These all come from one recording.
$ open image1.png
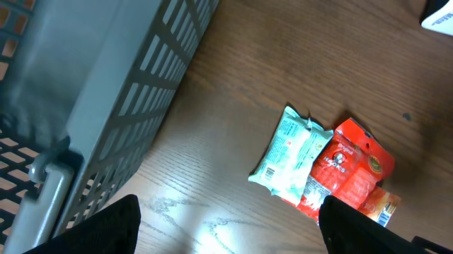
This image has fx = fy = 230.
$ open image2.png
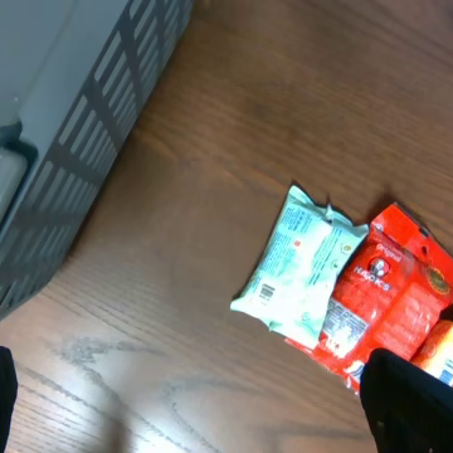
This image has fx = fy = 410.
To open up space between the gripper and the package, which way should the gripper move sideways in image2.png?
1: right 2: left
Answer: 2
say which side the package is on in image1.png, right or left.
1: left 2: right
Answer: 2
